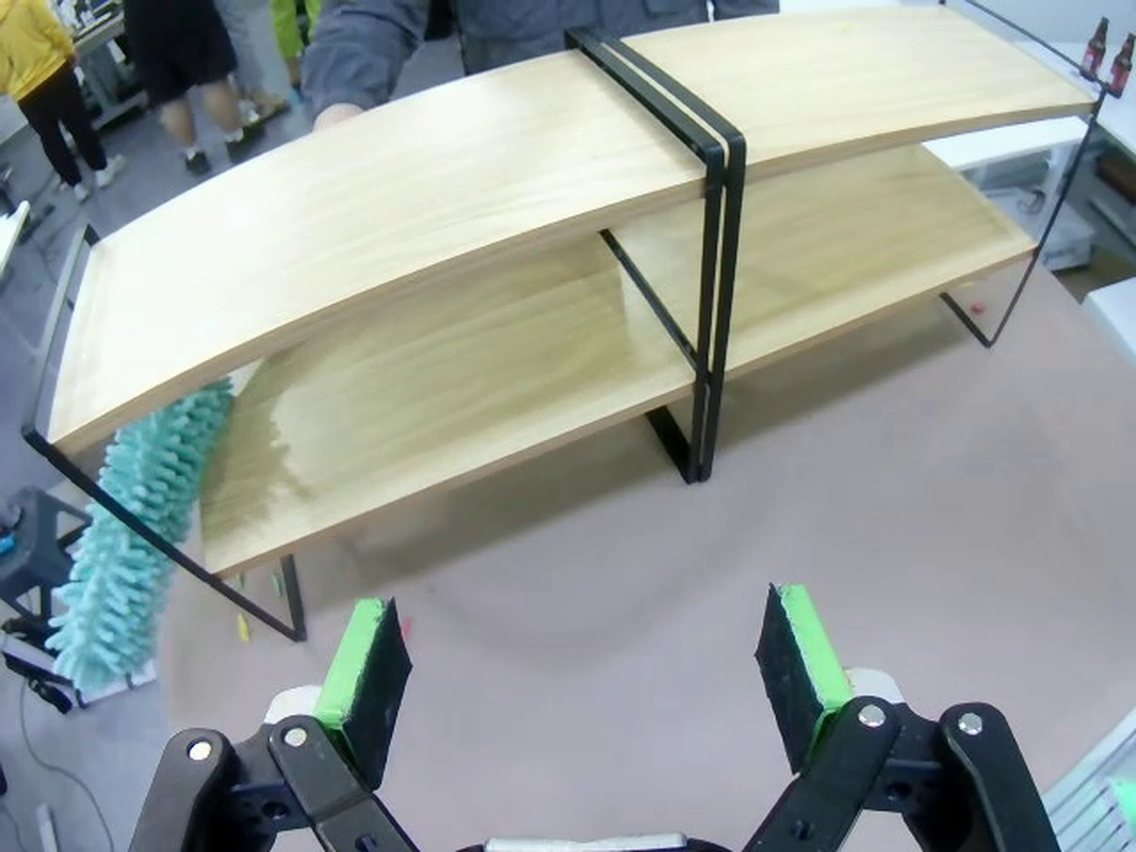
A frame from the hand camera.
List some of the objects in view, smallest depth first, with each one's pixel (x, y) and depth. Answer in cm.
wooden shelf: [283, 247]; 33.4 cm
wooden shelf: [446, 386]; 49.7 cm

